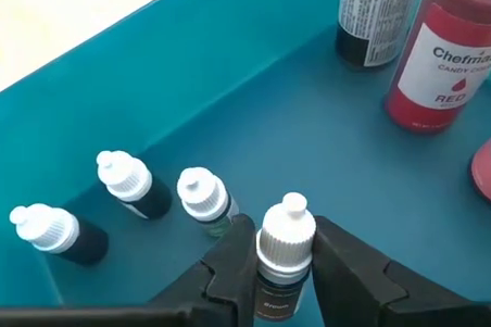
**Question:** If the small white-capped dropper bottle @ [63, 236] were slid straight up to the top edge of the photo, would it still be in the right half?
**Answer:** no

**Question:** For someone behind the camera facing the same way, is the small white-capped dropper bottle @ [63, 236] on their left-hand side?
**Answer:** yes

